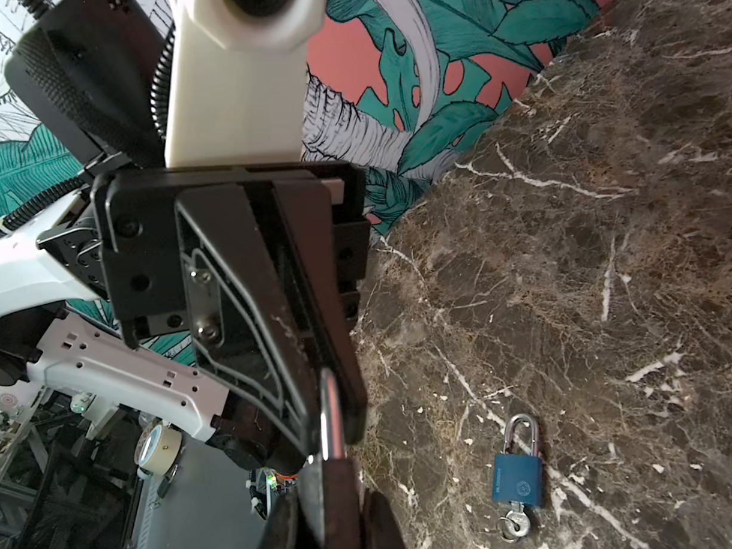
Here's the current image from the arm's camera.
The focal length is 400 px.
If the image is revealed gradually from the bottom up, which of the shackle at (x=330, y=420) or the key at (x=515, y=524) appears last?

the shackle

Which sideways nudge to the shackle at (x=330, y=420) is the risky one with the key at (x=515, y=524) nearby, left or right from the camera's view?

right

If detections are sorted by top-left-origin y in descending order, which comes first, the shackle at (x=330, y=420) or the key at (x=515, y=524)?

the key

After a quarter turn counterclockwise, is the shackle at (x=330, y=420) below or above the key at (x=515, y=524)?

below

